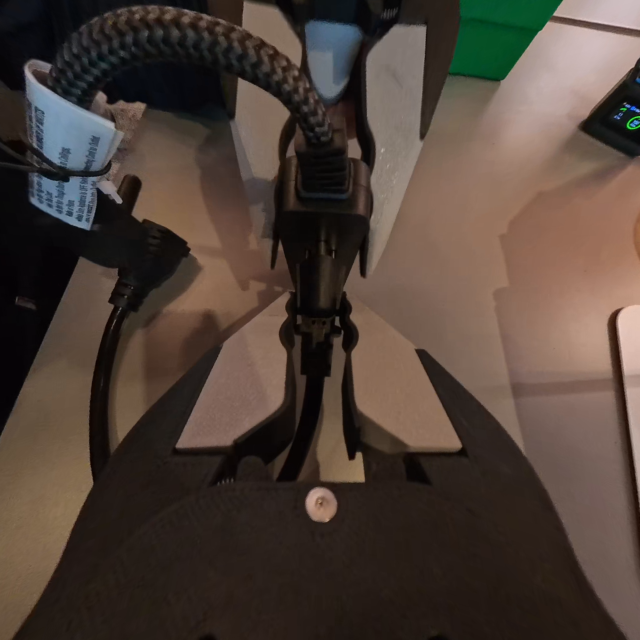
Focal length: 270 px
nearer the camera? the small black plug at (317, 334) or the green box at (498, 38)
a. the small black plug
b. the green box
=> a
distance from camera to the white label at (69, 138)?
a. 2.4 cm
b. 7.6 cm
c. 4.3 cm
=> b
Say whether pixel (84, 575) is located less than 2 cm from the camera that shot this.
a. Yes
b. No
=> b
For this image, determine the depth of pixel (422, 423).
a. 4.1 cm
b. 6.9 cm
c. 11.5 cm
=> b
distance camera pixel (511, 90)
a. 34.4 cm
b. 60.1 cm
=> a
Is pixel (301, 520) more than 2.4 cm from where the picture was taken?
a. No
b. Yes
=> b
